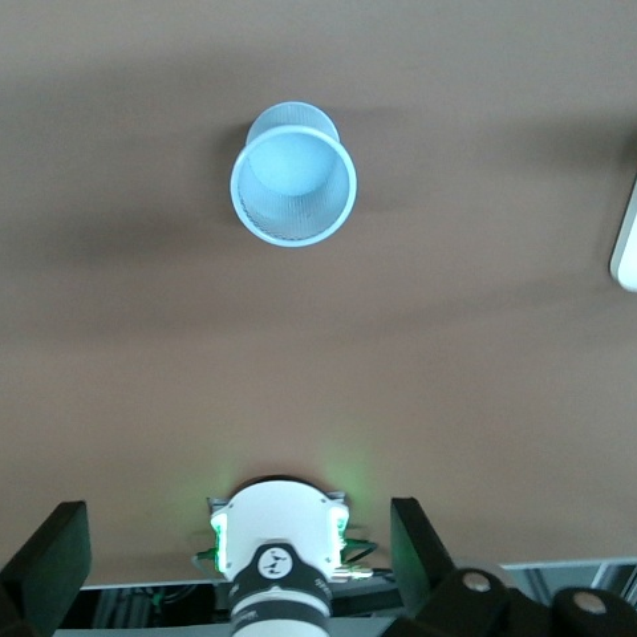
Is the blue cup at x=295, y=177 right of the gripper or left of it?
right
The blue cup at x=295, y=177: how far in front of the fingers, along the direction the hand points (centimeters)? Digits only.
30.9
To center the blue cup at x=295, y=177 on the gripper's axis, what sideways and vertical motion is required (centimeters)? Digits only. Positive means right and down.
3.3, -15.2
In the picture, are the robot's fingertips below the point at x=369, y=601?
no
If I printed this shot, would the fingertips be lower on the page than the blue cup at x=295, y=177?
yes
